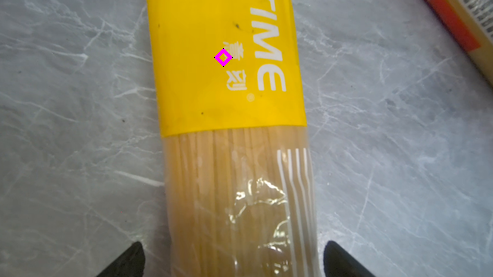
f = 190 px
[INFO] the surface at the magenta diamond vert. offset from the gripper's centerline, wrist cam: 0.084 meters up.
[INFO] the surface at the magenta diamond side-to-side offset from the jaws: 0.004 meters to the left.
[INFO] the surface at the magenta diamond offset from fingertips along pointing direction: 0.034 meters.
